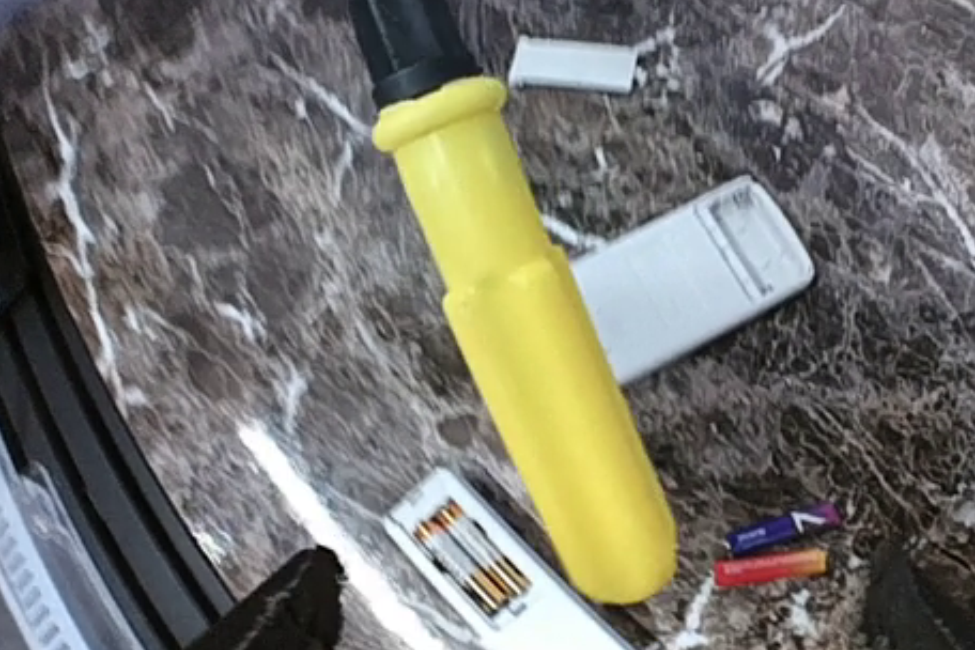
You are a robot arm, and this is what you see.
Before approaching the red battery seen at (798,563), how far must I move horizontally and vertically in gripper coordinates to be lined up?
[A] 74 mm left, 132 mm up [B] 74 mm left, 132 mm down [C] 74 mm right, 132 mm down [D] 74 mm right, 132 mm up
[C] 74 mm right, 132 mm down
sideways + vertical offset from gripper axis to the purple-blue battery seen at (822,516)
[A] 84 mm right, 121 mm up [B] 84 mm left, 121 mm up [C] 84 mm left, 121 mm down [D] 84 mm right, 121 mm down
[D] 84 mm right, 121 mm down
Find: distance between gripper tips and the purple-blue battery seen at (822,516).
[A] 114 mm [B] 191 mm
[B] 191 mm
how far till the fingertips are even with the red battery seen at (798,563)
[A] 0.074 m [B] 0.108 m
[B] 0.108 m
